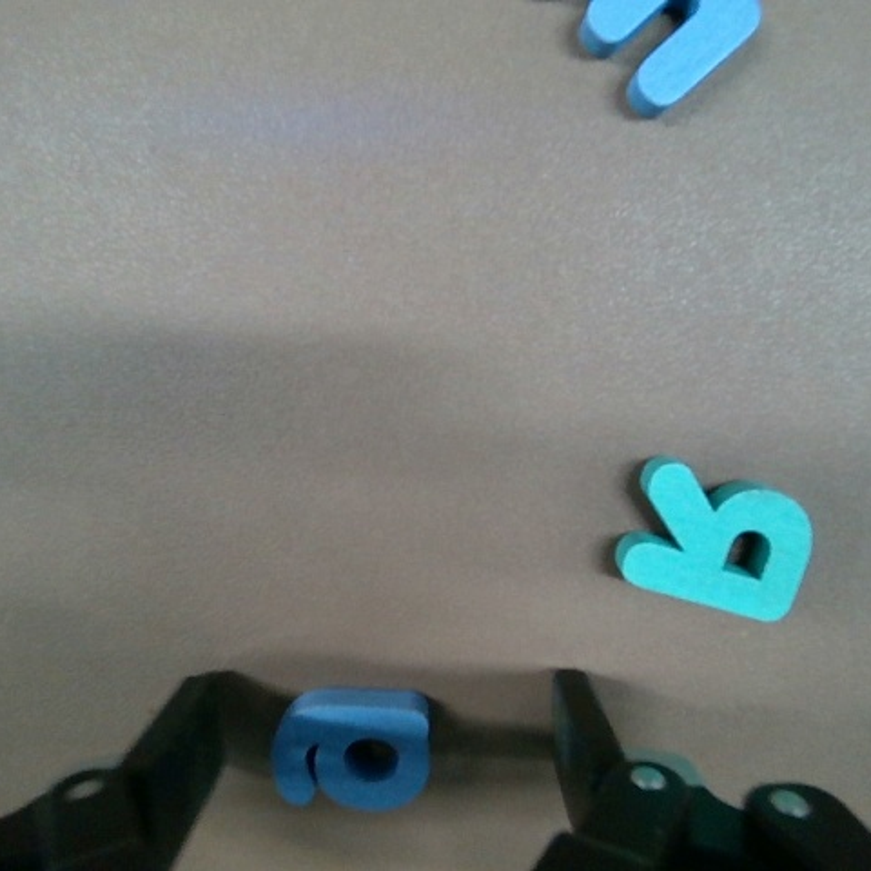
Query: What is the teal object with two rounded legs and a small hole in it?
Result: A letter R
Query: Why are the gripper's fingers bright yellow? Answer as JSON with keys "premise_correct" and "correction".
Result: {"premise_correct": false, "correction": "The gripper's fingers are black, not bright yellow."}
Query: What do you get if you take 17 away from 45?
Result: 28
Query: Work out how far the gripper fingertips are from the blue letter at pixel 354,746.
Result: The straight-line distance between the gripper tips and the blue letter at pixel 354,746 is 0.016 m.
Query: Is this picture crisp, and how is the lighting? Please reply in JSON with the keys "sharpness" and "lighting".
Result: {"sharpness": "slightly soft and grainy", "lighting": "dim and uneven, with soft shadows across the surface"}
